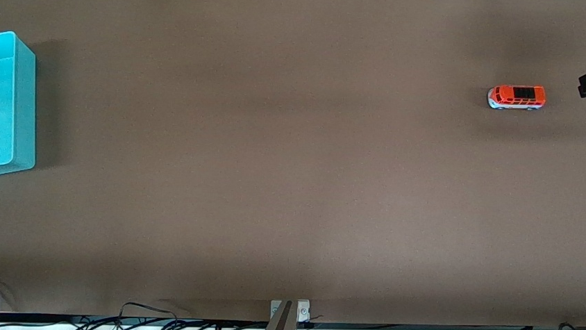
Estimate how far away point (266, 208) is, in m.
1.03
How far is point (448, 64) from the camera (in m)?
1.14
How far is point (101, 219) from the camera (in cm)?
101.9
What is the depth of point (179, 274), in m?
0.98
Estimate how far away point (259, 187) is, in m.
1.04
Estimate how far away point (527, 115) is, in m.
1.10
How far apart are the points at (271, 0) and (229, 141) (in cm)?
39.4
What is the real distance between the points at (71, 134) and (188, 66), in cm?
32.0
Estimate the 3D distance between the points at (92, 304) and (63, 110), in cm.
45.5
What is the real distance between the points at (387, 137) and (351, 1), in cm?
37.6
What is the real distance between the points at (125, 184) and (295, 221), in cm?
40.1
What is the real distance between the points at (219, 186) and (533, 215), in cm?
71.8
